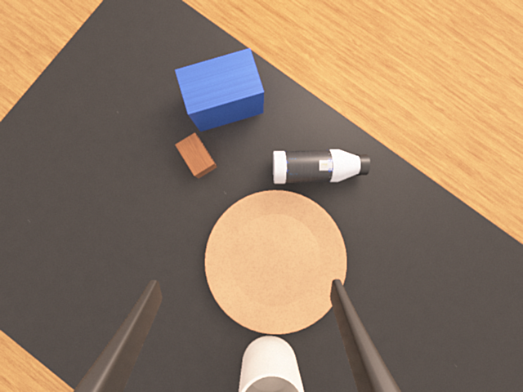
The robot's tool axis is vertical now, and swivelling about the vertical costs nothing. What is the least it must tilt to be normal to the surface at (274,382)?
Approximately 0 degrees
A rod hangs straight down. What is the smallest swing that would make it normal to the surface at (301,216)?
Approximately 17 degrees
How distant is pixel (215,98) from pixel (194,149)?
Approximately 8.0 cm
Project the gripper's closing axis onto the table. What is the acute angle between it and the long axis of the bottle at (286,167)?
Approximately 1 degree
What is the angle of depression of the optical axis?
Approximately 86 degrees
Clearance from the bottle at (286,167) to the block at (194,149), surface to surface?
Approximately 8.6 cm
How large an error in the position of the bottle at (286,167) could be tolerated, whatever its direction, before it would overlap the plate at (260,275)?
Approximately 1.0 cm
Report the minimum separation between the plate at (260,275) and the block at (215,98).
Approximately 11.8 cm
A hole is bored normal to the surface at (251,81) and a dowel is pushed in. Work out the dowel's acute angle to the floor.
Approximately 90 degrees
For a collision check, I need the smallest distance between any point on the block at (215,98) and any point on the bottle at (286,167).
Approximately 6.9 cm
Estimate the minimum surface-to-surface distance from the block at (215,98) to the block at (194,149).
Approximately 1.0 cm
